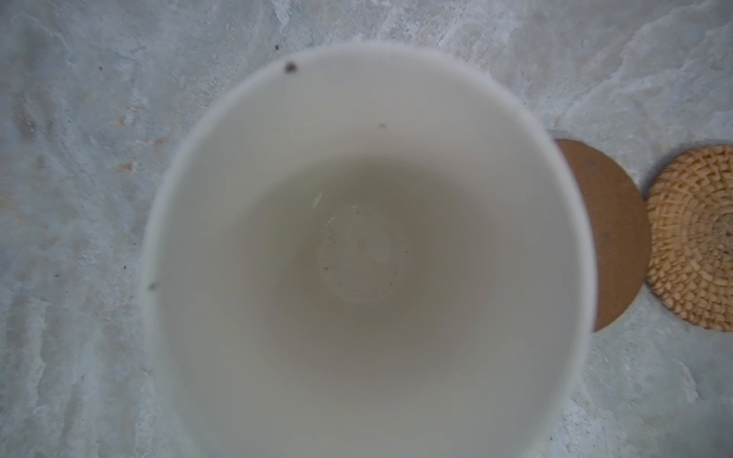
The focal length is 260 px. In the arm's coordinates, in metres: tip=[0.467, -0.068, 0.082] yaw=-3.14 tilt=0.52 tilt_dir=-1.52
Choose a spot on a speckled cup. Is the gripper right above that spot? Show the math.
Speckled cup: pixel (367, 293)
Where the gripper would land: (361, 328)
Gap right in the image ≈ 0.003 m
Gap up in the image ≈ 0.022 m
Image right, in the arm's axes = (cos(yaw), sin(yaw)) = (cos(-3.14), sin(-3.14)) = (-1.000, -0.002)
Image up, in the arm's axes = (-sin(yaw), cos(yaw)) = (0.002, -1.000)
Move = gap right × image right + gap up × image up = 0.003 × (-1.000, -0.002) + 0.022 × (0.002, -1.000) = (-0.003, -0.022) m
Target = tip + move = (0.467, -0.068) + (-0.003, -0.022) = (0.464, -0.090) m
Length of the move = √((-0.003)² + (-0.022)²) = 0.022 m
Lined up (within 0.02 m)? 0.022 ≥ 0.02, so no
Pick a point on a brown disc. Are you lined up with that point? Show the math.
Brown disc: pixel (612, 196)
Where the gripper would land: (361, 328)
Gap right in the image ≈ 0.148 m
Gap up in the image ≈ 0.075 m
Image right, in the arm's axes = (cos(yaw), sin(yaw)) = (cos(-3.14), sin(-3.14)) = (-1.000, -0.002)
Image up, in the arm's axes = (-sin(yaw), cos(yaw)) = (0.002, -1.000)
Move = gap right × image right + gap up × image up = 0.148 × (-1.000, -0.002) + 0.075 × (0.002, -1.000) = (-0.148, -0.075) m
Target = tip + move = (0.467, -0.068) + (-0.148, -0.075) = (0.319, -0.143) m
Length of the move = √((-0.148)² + (-0.075)²) = 0.166 m
Lined up (within 0.02 m)? 0.166 ≥ 0.02, so no
